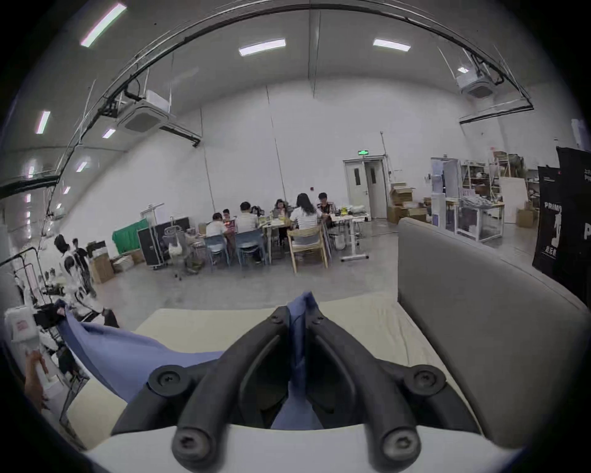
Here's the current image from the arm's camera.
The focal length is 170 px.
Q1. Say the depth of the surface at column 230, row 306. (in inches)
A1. 81.4

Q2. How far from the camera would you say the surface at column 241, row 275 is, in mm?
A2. 3056

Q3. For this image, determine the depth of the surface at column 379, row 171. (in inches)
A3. 214.8

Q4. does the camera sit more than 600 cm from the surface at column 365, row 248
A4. No

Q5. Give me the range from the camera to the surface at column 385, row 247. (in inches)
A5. 125.4

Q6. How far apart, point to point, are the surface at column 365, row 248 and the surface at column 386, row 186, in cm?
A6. 337.7

